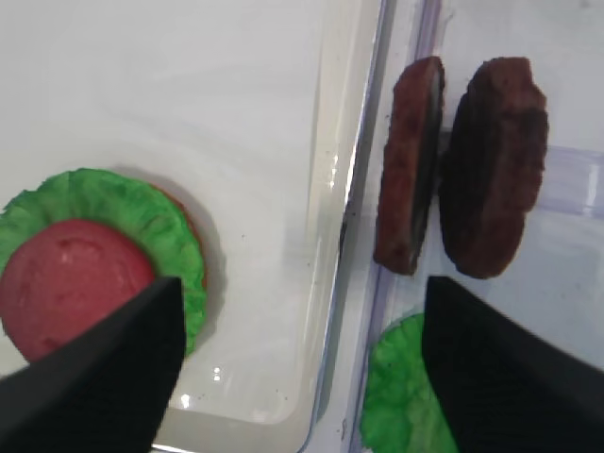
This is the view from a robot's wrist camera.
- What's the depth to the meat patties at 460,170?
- Looks like 20.4 centimetres.
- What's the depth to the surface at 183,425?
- Looks like 27.1 centimetres.
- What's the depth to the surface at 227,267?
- Looks like 26.0 centimetres.
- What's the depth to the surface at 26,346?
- Looks like 23.9 centimetres.
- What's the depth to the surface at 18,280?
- Looks like 23.8 centimetres.
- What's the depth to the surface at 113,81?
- Looks like 25.5 centimetres.
